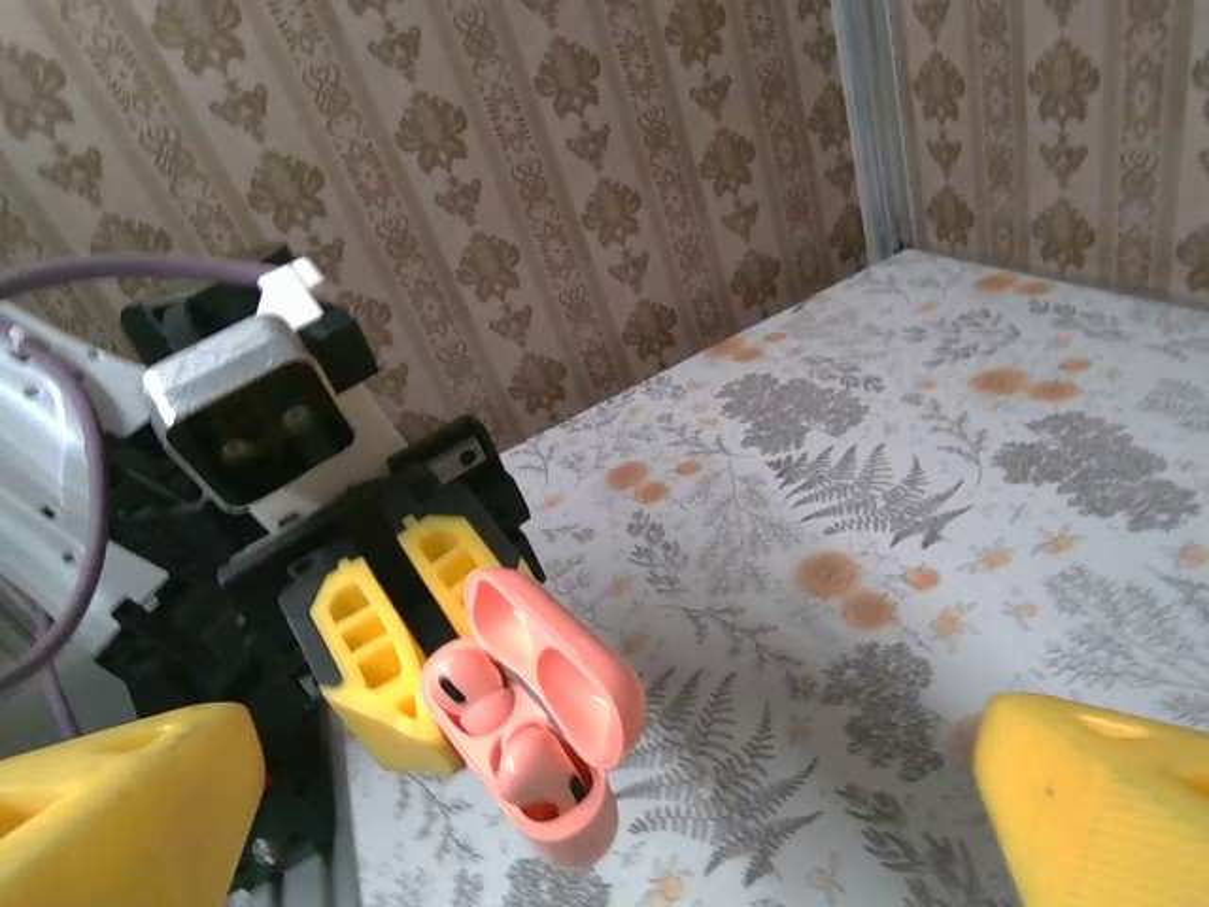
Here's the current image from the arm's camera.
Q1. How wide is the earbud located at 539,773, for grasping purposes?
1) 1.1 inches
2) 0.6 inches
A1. 2

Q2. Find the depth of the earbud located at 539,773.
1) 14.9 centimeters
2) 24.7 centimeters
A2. 1

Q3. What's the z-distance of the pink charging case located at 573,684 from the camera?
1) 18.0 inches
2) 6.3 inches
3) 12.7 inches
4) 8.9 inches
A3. 2

